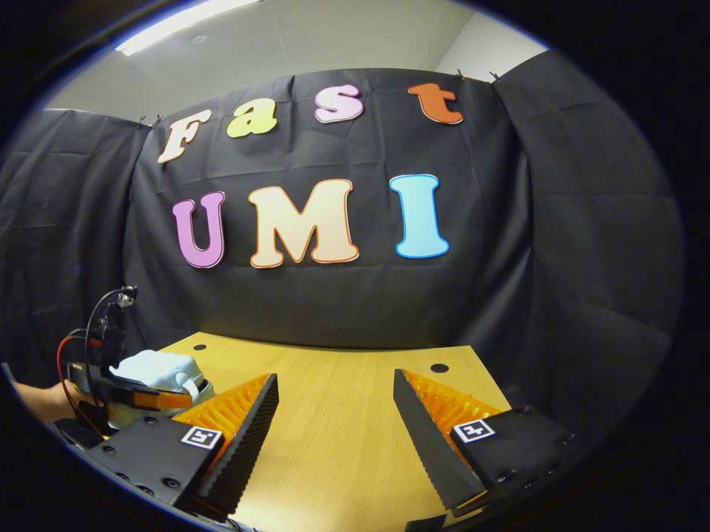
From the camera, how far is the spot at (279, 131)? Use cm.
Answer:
about 71.4 centimetres
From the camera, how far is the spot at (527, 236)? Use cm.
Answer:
about 71.9 centimetres
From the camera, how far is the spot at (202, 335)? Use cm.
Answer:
about 75.7 centimetres
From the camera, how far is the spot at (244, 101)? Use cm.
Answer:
about 71.8 centimetres
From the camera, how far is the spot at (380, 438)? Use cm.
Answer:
about 33.7 centimetres
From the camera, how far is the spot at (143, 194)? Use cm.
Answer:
about 70.8 centimetres
